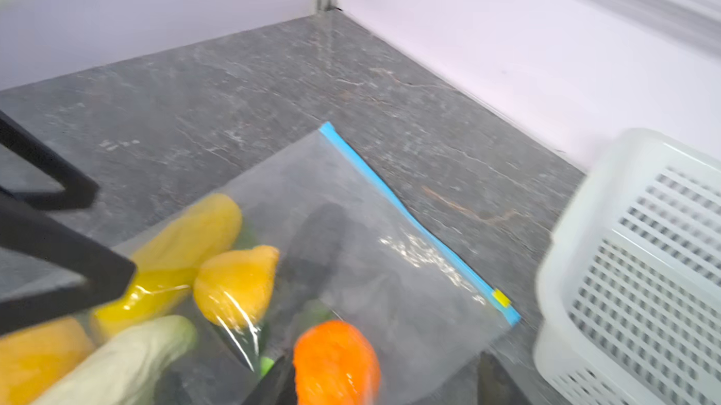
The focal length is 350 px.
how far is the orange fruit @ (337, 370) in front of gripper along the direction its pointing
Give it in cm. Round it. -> 8 cm in the pointing direction.
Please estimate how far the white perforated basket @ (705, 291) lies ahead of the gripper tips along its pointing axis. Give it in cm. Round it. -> Roughly 20 cm ahead of the tips.
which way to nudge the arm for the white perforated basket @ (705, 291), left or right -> Easy: right.
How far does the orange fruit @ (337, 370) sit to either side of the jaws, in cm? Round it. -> That's 3 cm left.
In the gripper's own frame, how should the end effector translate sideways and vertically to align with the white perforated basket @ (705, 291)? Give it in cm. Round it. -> The gripper should go 32 cm right and 16 cm down.
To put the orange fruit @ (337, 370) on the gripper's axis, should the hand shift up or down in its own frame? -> To aim directly at the orange fruit @ (337, 370), the end effector must shift, in its own frame, down.
